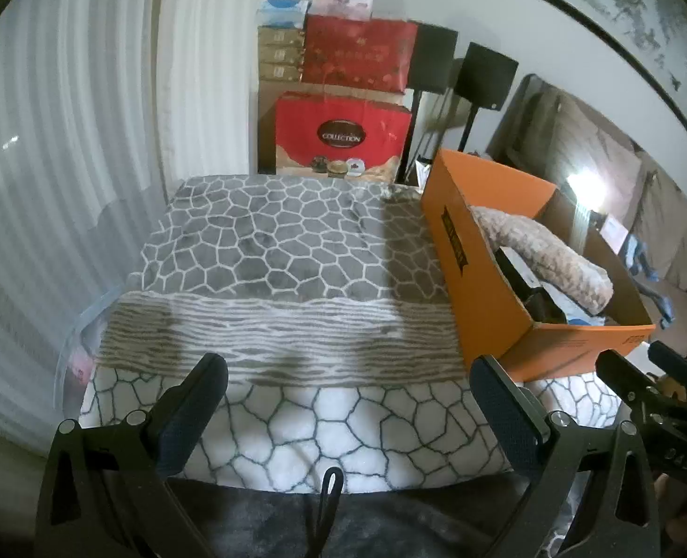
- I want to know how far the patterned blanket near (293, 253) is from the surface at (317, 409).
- Approx. 17.4cm.
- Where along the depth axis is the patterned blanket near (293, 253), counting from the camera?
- Approx. 31.9cm.
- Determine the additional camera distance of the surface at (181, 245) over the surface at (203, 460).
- Approx. 14.5cm.
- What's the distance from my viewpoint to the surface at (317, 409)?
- Approx. 20.5cm.
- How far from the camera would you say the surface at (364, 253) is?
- Approx. 33.2cm.
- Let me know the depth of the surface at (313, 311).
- Approx. 26.9cm.
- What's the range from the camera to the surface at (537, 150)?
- Approx. 84.4cm.
